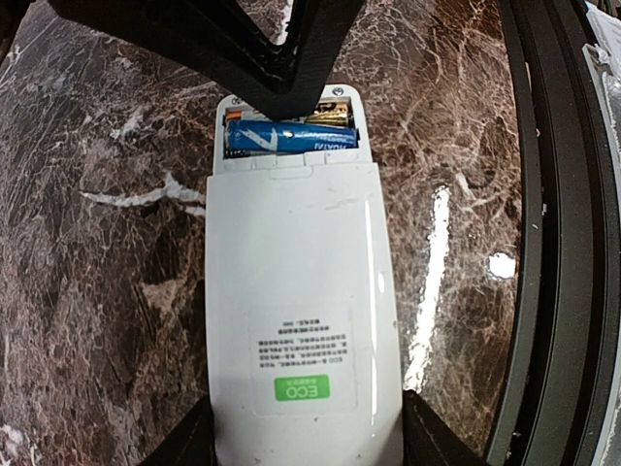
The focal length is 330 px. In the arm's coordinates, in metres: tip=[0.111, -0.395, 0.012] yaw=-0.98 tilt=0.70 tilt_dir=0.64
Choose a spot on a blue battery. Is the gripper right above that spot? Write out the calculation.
Blue battery: pixel (257, 136)
Spot straight below the gripper: (309, 410)
Gap right in the picture ≈ -0.015 m
Gap up in the picture ≈ 0.085 m
Picture right, in the arm's axes = (cos(yaw), sin(yaw)) = (cos(-0.98), sin(-0.98)) = (0.557, -0.830)
Picture up, in the arm's axes = (-sin(yaw), cos(yaw)) = (0.830, 0.557)
Move = gap right × picture right + gap up × picture up = -0.015 × (0.557, -0.830) + 0.085 × (0.830, 0.557) = (0.062, 0.060) m
Target = tip + move = (0.111, -0.395) + (0.062, 0.060) = (0.173, -0.335) m
Length of the move = √(0.062² + 0.060²) = 0.086 m
Lined up (within 0.02 m)? 0.086 ≥ 0.02, so no
